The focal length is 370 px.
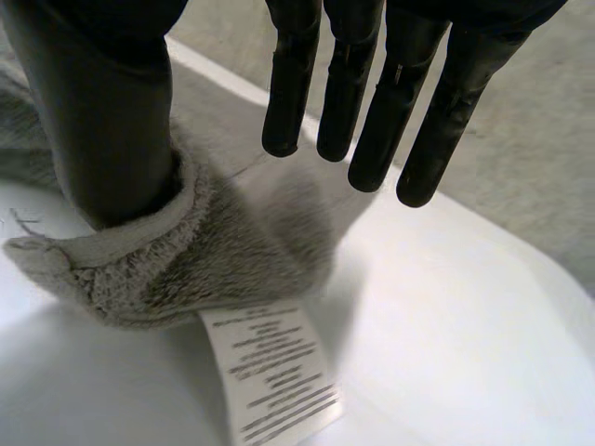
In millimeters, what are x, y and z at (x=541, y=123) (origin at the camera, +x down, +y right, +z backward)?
(-150, 382, -560)

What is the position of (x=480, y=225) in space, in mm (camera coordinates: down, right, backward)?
(8, 284, -556)

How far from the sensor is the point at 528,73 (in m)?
0.545

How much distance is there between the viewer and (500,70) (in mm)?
552

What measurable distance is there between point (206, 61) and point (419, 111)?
379 mm

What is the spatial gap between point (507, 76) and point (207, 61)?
1.616 ft

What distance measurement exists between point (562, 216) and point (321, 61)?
0.474 metres

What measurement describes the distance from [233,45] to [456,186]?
1.523 feet

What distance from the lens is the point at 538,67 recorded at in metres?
0.539

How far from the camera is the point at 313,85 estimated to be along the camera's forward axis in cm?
63.8

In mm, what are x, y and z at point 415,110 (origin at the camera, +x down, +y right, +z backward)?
(-182, 200, -604)

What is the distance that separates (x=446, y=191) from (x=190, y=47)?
1.752 feet

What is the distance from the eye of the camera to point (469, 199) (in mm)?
626

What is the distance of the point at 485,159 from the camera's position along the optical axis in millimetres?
599

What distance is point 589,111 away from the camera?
53.8 cm

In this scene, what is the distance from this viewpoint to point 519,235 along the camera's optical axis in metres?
0.621

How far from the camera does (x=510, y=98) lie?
561 mm

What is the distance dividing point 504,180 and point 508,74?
16.5 cm
